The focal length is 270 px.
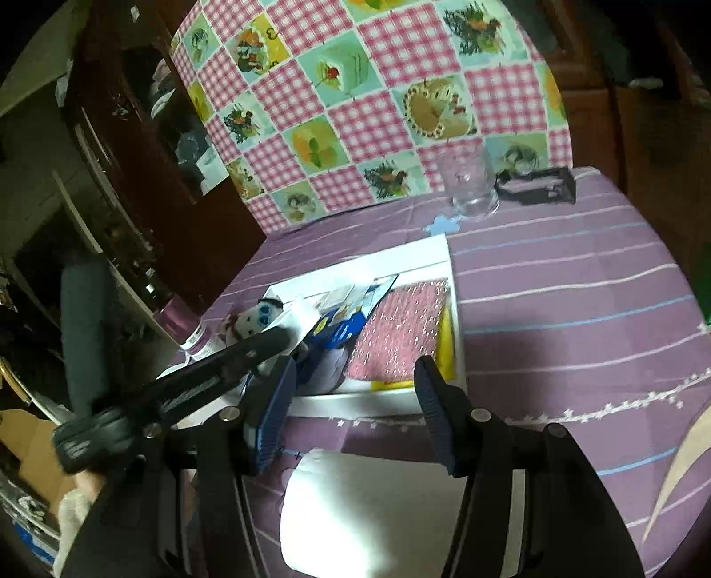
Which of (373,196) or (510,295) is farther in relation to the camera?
(373,196)

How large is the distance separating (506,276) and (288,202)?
0.54 m

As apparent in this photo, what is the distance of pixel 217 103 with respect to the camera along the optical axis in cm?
44.5

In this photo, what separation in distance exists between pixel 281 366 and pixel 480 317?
0.649 feet

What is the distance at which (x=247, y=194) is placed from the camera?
0.65m

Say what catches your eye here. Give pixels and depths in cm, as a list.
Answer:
- white sheet (391, 507): 10.9 cm
- box (458, 329): 18.8 cm

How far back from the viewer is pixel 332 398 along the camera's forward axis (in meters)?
0.20

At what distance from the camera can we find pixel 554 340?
0.580 feet

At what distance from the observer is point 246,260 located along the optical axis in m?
0.91

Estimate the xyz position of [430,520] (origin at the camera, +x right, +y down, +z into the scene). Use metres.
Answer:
(0.041, 0.117, 0.100)

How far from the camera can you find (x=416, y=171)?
476 millimetres

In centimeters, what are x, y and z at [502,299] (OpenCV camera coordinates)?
(14.6, 0.6, 23.7)

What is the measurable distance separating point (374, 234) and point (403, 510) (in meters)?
0.42

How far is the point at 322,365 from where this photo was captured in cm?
24.9

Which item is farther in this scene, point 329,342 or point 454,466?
point 329,342

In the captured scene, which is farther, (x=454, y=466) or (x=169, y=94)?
(x=169, y=94)

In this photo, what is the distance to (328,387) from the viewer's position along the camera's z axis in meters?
0.23

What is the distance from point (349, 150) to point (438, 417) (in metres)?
0.50
